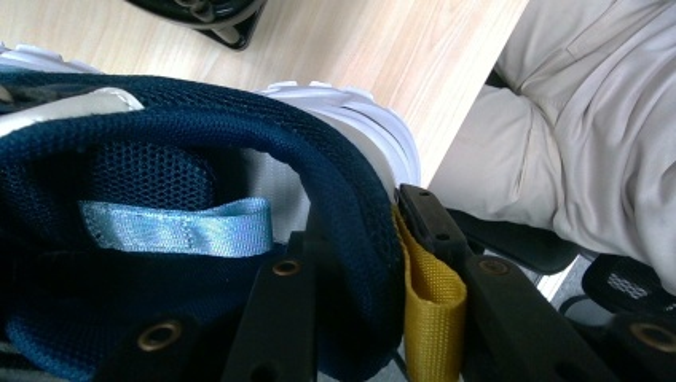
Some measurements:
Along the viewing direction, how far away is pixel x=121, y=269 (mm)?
104 mm

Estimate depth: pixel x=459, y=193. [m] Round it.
0.50 m

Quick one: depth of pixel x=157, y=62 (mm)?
334 mm

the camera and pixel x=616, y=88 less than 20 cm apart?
no

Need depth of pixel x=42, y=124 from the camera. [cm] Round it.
7 cm

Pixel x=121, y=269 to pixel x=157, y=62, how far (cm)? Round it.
30 cm

